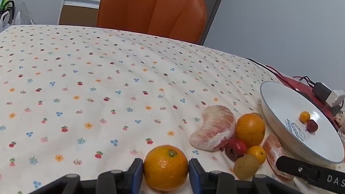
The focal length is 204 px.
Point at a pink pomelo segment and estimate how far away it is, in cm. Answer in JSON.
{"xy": [213, 129], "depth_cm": 23.3}
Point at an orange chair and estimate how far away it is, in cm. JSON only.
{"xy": [153, 1], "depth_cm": 84.8}
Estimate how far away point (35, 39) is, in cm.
31.1
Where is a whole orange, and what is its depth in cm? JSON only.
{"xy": [165, 167], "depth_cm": 14.5}
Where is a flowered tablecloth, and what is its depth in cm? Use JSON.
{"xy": [74, 96], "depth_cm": 22.8}
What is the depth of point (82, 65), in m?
0.283
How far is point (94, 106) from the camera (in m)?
0.224
